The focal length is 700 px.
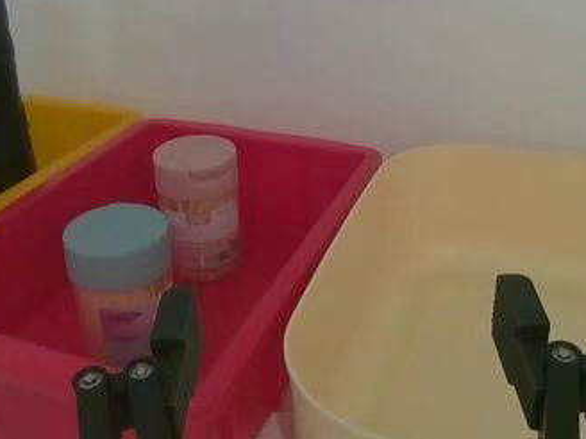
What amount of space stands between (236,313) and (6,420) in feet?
0.451

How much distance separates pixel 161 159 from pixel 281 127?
0.141 metres

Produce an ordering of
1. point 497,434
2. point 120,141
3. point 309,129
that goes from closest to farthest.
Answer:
point 497,434 → point 120,141 → point 309,129

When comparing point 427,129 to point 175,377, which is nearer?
point 175,377

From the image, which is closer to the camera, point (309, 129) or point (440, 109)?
point (440, 109)

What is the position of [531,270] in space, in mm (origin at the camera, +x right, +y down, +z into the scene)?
(148, 31, 435)

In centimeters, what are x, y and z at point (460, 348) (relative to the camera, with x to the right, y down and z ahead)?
(9.0, 6.9, 38.1)

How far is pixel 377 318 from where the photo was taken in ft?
1.306

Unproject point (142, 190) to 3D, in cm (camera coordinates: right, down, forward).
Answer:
(-10.4, -2.1, 49.0)

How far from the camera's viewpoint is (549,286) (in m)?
0.423

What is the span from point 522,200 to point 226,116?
0.769 ft

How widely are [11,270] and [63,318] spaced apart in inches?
1.62

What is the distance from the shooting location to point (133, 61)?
1.805ft

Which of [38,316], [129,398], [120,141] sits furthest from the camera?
[120,141]

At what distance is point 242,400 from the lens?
29.5 centimetres

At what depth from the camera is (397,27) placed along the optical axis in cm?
45.5

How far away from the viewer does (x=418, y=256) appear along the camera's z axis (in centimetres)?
44.7

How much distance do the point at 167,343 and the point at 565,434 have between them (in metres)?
0.085

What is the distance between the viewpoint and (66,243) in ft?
1.079

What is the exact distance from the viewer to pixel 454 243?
451 millimetres

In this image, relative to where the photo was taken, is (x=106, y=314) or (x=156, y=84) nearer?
(x=106, y=314)

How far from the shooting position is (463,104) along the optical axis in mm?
463

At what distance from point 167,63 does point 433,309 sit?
0.280 m
